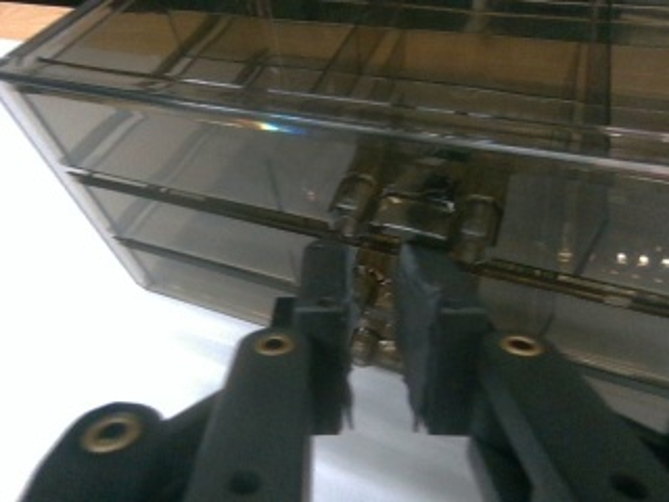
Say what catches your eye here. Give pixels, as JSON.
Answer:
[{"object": "small metal drawer knob", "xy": [364, 341]}]

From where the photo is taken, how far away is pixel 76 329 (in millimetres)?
187

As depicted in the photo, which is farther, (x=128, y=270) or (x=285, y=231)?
(x=128, y=270)

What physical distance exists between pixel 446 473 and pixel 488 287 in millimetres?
80

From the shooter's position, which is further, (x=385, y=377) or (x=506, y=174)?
(x=385, y=377)

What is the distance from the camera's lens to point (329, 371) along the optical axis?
0.251 ft

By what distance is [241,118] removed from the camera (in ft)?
0.324

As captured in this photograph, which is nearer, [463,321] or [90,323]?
[463,321]

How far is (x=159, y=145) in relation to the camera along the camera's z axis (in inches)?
4.64

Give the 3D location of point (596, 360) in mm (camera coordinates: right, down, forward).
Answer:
(56, 23, 97)

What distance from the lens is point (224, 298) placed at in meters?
0.171

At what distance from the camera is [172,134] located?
0.113 meters

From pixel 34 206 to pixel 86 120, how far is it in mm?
151

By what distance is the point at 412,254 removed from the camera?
3.44 inches

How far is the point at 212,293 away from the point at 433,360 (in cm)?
11.7

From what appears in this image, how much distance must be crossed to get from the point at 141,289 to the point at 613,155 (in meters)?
0.183

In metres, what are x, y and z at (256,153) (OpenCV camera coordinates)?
(-0.019, -0.023, 0.107)

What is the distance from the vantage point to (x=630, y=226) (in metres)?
0.086
